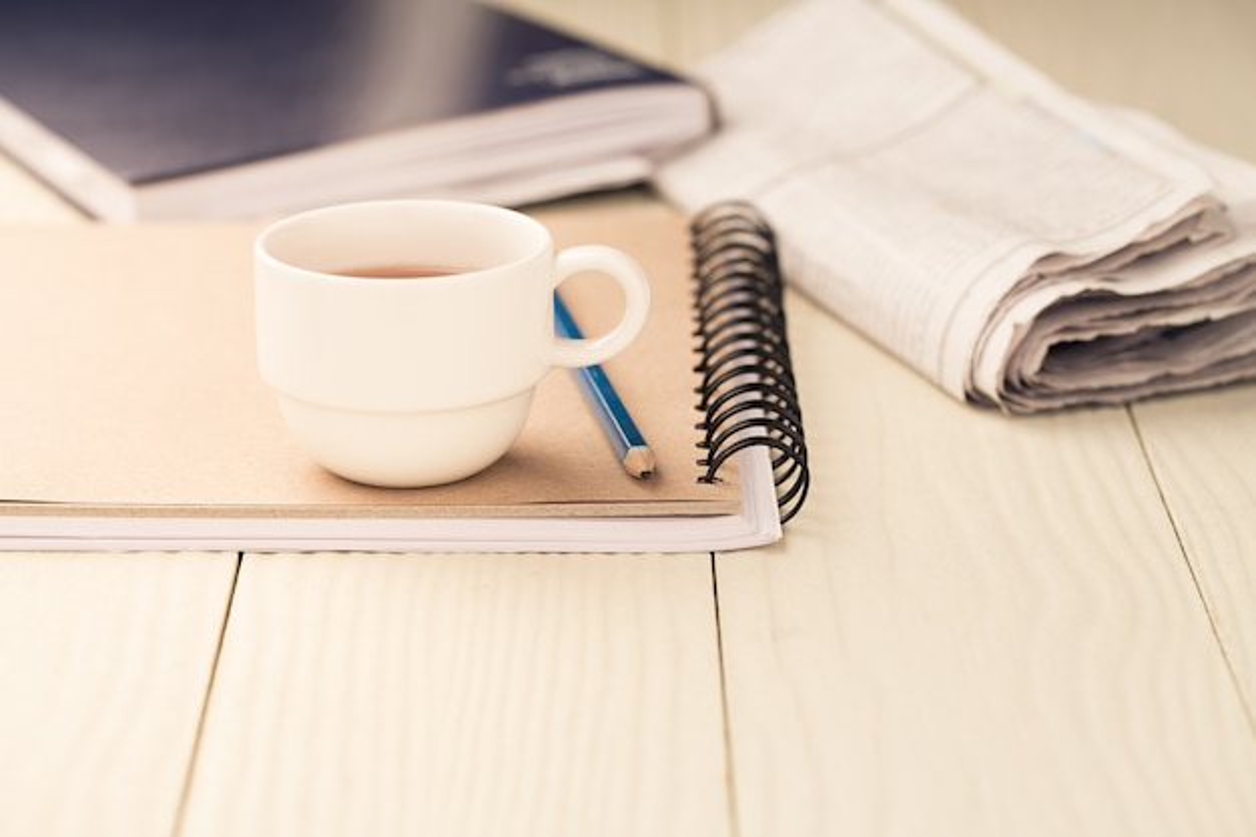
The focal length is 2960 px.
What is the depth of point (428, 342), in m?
0.665
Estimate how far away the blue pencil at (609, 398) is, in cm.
70.7
